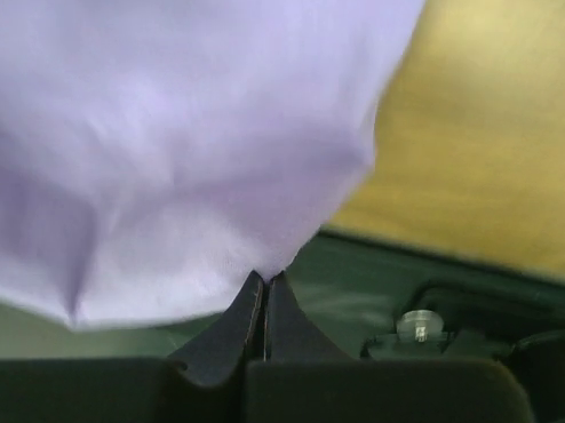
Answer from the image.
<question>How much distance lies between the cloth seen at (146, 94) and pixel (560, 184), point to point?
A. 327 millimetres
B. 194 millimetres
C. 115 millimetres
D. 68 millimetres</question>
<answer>B. 194 millimetres</answer>
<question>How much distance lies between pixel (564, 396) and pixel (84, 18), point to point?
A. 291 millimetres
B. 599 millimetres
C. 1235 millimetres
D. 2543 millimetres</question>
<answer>A. 291 millimetres</answer>
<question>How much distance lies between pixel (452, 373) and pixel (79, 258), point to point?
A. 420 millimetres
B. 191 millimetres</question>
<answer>B. 191 millimetres</answer>
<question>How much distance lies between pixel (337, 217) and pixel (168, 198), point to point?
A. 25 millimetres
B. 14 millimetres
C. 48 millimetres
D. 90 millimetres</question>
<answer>D. 90 millimetres</answer>
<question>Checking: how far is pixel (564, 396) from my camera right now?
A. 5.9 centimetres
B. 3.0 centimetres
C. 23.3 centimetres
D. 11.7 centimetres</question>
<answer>C. 23.3 centimetres</answer>
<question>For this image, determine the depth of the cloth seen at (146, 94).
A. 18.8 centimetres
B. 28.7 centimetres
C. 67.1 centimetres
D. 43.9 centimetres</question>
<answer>A. 18.8 centimetres</answer>
